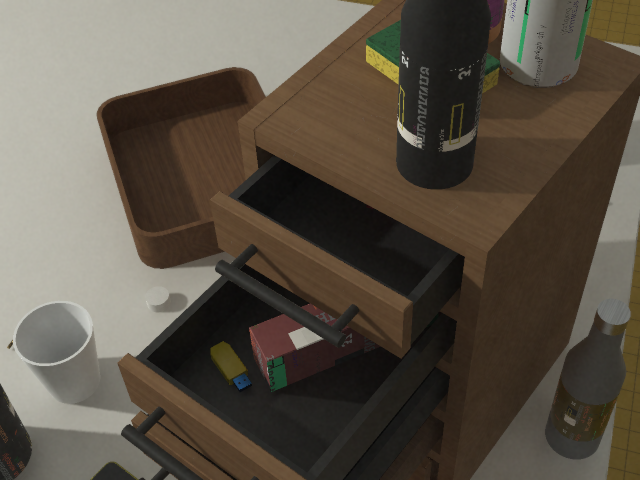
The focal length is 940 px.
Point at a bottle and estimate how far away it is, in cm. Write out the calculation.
Pixel: (589, 385)
Endpoints: (562, 368), (620, 388)
Size in pixels = √((620 − 562)² + (388 − 368)²) = 61 px
Physical size ≈ 5.8 cm
Distance from the camera = focal length × physical size ÷ size in pixels = 940 × 5.8 ÷ 61 = 89.4 cm
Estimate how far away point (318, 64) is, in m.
0.82
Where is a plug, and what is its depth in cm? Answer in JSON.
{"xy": [230, 366], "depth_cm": 79.5}
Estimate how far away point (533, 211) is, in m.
0.72
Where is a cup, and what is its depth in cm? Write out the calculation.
Pixel: (57, 342)
Endpoints: (33, 309), (97, 387)
Size in pixels = √((97 − 33)² + (387 − 309)²) = 101 px
Physical size ≈ 11.8 cm
Distance from the camera = focal length × physical size ÷ size in pixels = 940 × 11.8 ÷ 101 = 109.8 cm
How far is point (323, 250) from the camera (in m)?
0.71
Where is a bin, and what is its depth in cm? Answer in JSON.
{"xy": [178, 159], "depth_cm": 134.8}
